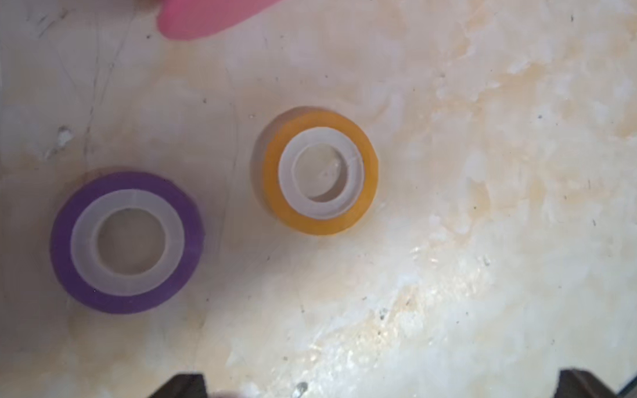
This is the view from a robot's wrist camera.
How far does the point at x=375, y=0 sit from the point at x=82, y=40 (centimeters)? 13 cm
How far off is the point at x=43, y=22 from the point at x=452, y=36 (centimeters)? 18 cm
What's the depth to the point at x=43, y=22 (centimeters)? 17 cm
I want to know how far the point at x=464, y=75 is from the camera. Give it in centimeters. 20 cm
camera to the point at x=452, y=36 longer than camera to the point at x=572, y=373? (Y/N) Y
